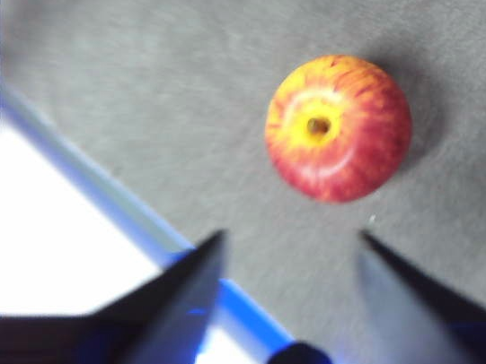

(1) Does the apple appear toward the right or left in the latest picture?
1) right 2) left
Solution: 1)
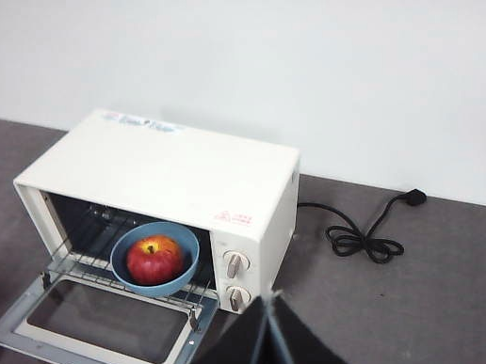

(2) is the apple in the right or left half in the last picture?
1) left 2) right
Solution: 1)
